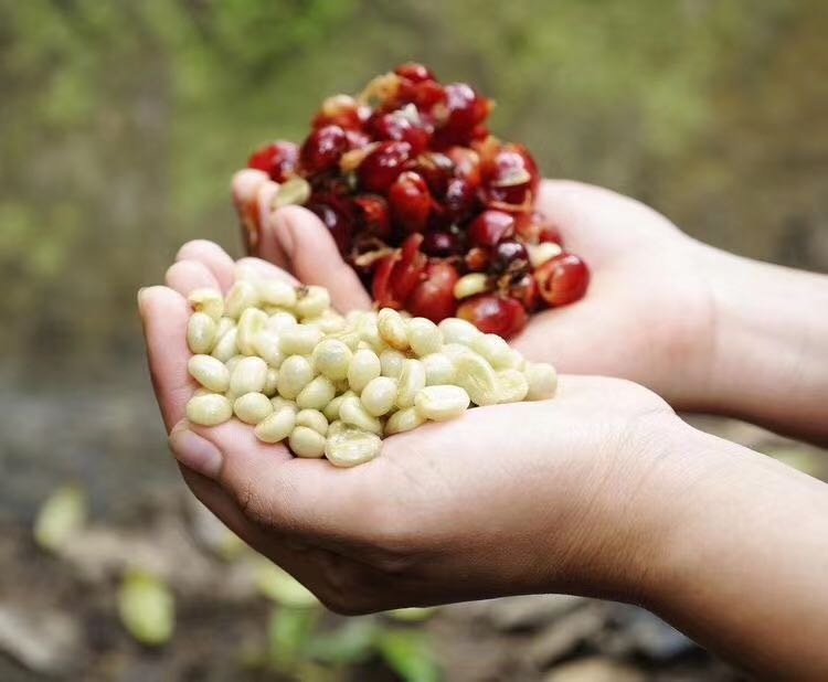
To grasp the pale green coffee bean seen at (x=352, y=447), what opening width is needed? Approximately 0.8 centimetres.
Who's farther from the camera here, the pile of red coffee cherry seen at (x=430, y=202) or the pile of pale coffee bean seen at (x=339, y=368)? The pile of red coffee cherry.
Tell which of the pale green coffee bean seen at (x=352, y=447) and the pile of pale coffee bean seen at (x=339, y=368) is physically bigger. The pile of pale coffee bean.
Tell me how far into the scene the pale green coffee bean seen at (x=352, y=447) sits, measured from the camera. Approximately 32.3 centimetres.
